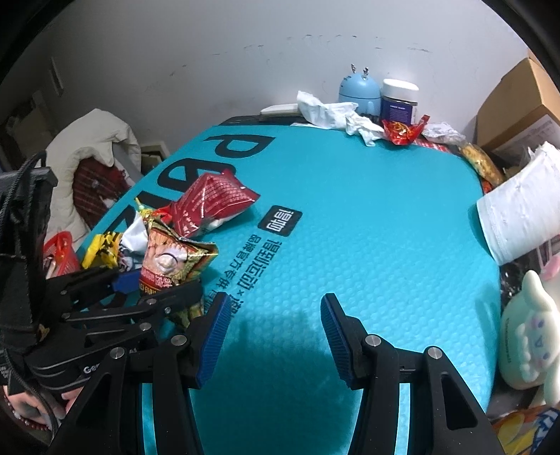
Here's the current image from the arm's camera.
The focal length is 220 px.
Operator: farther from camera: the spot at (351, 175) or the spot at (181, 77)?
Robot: The spot at (181, 77).
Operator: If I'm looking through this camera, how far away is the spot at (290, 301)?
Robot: 17.2 cm.
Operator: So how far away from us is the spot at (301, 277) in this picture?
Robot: 18.6 cm.
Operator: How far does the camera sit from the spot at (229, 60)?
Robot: 43.3 cm.
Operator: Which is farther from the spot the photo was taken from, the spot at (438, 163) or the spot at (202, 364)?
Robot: The spot at (438, 163).
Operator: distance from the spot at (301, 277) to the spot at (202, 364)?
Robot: 13.0 cm.
